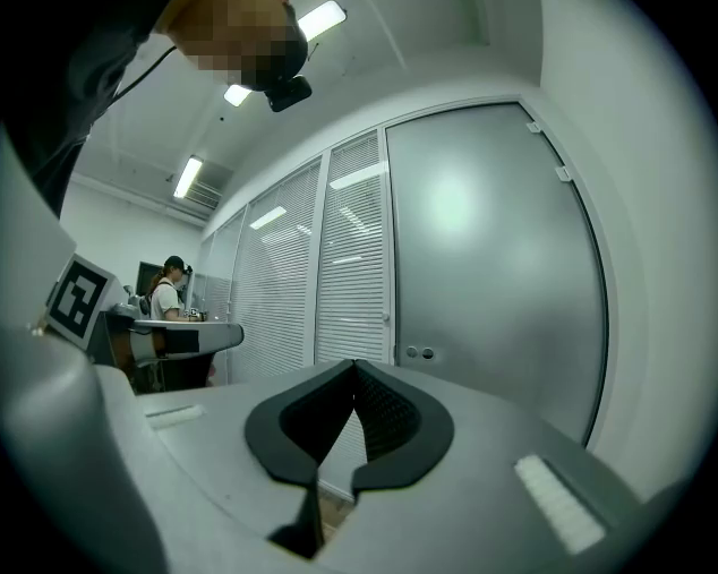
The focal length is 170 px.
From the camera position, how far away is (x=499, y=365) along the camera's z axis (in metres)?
0.451

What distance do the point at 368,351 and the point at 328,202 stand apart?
824 millimetres

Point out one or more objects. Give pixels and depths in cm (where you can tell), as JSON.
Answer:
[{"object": "fittings", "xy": [418, 353], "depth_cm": 59.6}, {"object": "desk", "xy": [219, 334]}, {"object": "pane", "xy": [494, 257], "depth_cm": 50.7}]

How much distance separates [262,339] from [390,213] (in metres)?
1.098

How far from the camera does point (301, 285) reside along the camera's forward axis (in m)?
0.917

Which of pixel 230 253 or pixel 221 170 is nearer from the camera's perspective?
pixel 230 253

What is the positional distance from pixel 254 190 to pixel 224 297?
1.163 meters

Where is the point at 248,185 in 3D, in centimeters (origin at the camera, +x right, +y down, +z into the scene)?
(-132.8, -121.9, 164.7)

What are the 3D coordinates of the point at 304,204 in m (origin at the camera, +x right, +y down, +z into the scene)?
(-0.363, -0.545, 1.029)

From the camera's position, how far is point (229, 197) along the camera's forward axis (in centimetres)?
199.4

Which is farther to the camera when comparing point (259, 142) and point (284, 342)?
point (259, 142)

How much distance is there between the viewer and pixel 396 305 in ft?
2.165

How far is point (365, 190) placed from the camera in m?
0.803

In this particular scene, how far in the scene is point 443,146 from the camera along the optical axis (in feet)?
2.085

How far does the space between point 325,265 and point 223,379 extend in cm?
159.8

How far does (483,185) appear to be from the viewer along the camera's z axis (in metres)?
0.541

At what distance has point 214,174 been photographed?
7.093ft

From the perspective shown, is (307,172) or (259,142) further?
(259,142)
